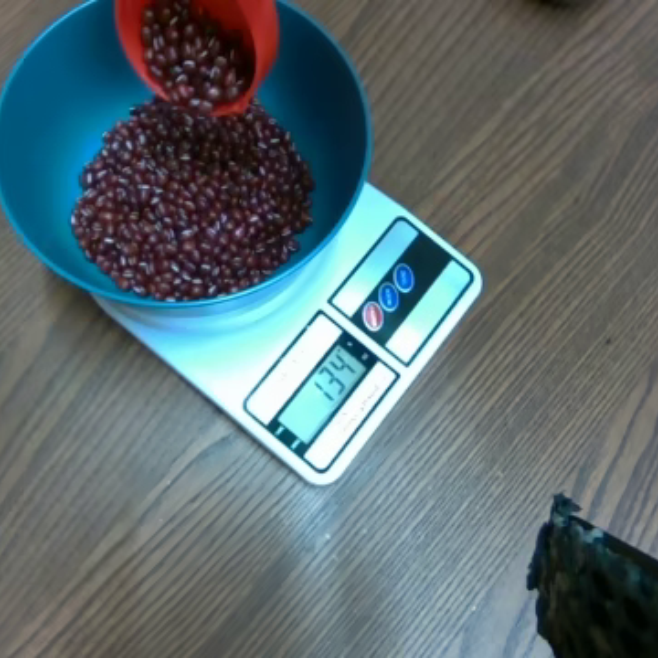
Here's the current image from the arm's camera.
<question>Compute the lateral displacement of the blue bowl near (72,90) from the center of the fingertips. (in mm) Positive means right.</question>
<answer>-95</answer>
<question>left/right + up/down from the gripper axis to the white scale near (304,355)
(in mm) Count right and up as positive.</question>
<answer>[+23, -77]</answer>
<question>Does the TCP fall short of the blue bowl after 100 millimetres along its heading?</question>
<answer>yep</answer>
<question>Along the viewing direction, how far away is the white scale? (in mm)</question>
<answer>312</answer>
